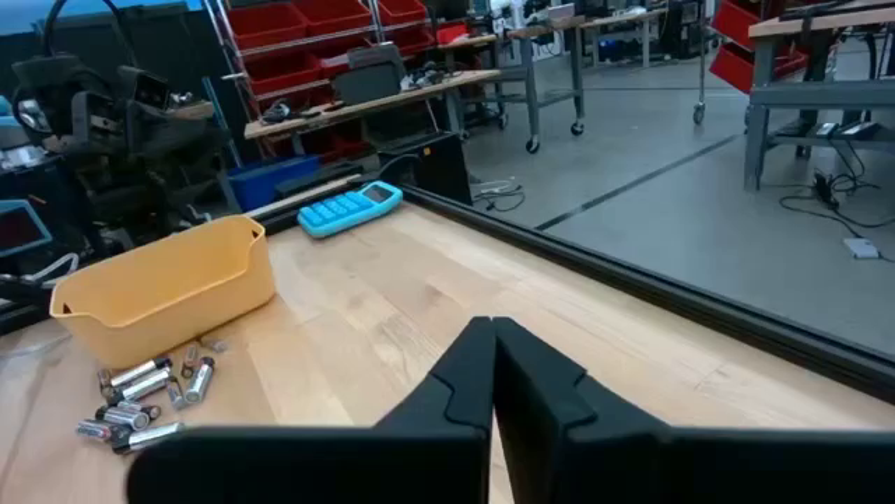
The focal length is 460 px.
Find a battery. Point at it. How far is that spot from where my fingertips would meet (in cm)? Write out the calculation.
Where the fingertips would meet: pixel (492, 333), depth: about 10.9 cm
Battery: pixel (200, 382), depth: about 39.7 cm
Ahead = object depth - fingertip depth = 39.7 - 10.9 = 28.8 cm
Right of the fingertips: about -22.9 cm
Down from the fingertips: about 9.3 cm
Distance = sqrt(ahead^2 + right^2 + down^2) = sqrt(28.8^2 + (-22.9)^2 + 9.3^2) = 38.0 cm
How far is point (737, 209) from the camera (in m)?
2.391
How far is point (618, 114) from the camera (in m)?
4.676
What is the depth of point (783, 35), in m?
2.135
